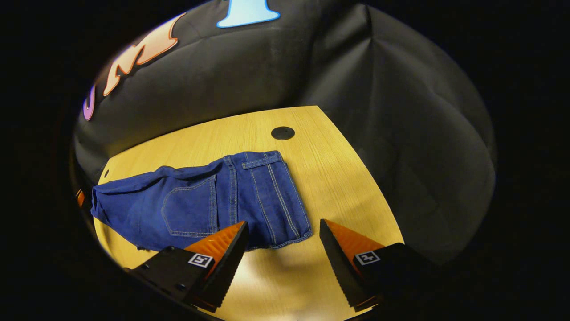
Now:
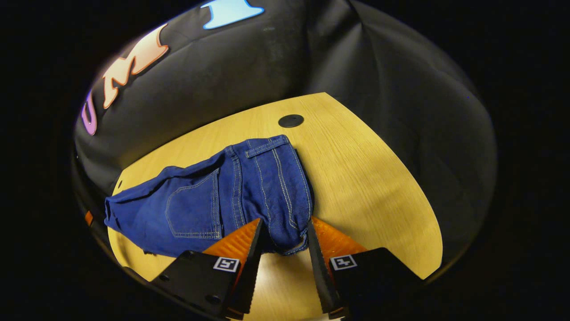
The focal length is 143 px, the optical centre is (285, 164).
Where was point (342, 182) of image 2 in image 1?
[322, 195]
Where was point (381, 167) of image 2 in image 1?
[356, 185]
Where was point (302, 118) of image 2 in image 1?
[293, 132]
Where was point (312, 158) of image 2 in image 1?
[299, 171]
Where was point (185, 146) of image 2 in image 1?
[179, 144]
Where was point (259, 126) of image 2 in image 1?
[253, 134]
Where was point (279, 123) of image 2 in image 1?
[272, 134]
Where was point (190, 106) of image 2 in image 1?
[187, 104]
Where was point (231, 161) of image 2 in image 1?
[228, 170]
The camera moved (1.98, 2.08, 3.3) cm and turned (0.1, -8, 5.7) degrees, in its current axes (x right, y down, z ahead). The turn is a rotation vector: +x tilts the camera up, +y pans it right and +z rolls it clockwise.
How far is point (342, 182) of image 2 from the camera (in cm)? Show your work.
Same point in image 1: (322, 195)
Lens distortion: too large to triangulate
Depth ~ 16.5 cm
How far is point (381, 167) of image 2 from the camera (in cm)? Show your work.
Same point in image 1: (356, 185)
Lens distortion: too large to triangulate
Depth ~ 16.4 cm
